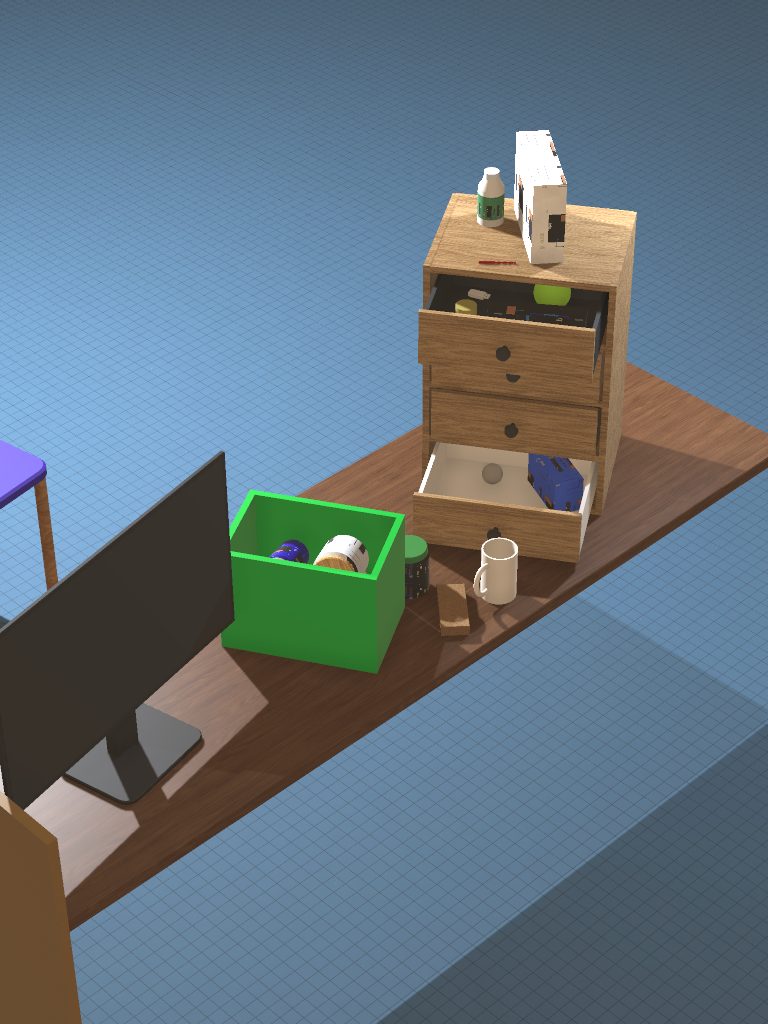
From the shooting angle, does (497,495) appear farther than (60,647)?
Yes

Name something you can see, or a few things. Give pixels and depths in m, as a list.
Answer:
- box (556, 482): 4.403 m
- bottle (490, 199): 4.290 m

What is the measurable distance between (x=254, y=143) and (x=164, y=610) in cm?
353.4

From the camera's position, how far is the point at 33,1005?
12.538 feet

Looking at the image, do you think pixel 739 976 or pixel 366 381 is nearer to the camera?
pixel 739 976

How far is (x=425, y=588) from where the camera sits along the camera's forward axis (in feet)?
13.972

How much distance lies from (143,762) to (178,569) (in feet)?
1.142

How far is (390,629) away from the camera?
13.601 feet

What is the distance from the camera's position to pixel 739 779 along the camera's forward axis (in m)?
4.790

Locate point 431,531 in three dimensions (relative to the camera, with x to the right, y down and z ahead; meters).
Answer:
(0.093, 0.038, 4.357)

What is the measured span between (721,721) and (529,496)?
0.804 meters

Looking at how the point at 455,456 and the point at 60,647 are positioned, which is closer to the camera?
the point at 60,647

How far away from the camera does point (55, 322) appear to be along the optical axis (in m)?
6.271

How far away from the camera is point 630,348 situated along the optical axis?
20.166ft

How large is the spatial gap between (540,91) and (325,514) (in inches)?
141.46

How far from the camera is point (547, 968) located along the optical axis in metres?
4.371

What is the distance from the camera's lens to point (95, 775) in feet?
12.689

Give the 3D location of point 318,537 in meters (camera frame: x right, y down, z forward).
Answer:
(-0.123, 0.048, 4.184)
